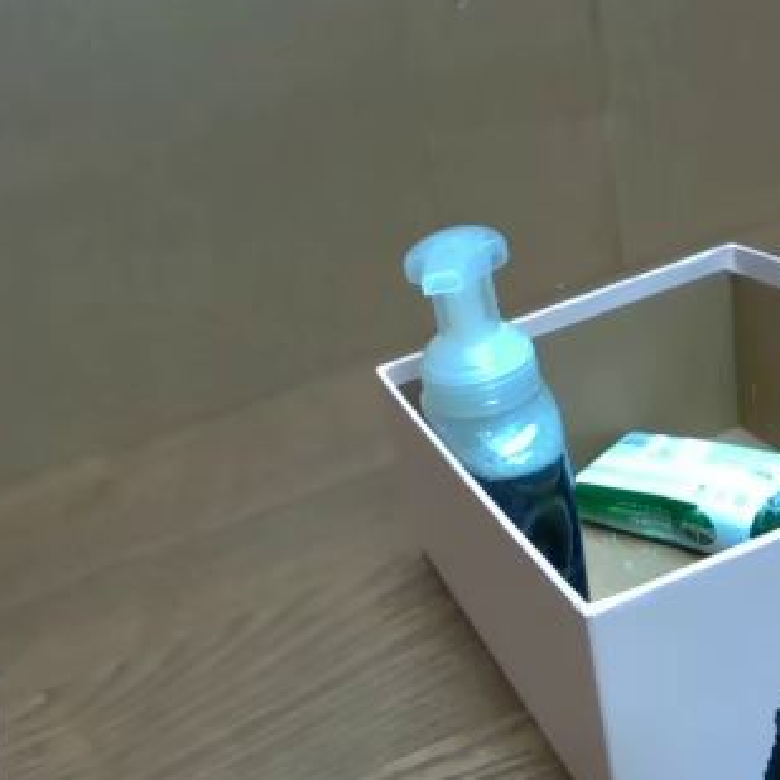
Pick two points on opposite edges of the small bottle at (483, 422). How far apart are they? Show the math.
Physical span ≈ 4.1 cm
Opposite edges: (439, 437), (552, 401)
Span in pixels = √((552 - 439)² + (437 - 401)²) = 119 px
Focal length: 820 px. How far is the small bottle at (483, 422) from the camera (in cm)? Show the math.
Depth = focal length × physical span / span in pixels = 820 × 4.1 / 119 = 28.3 cm
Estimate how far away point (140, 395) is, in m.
0.599
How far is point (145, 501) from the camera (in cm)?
53.0
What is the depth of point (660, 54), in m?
0.599
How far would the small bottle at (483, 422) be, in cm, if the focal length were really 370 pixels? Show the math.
Depth = focal length × physical span / span in pixels = 370 × 4.1 / 119 = 12.7 cm
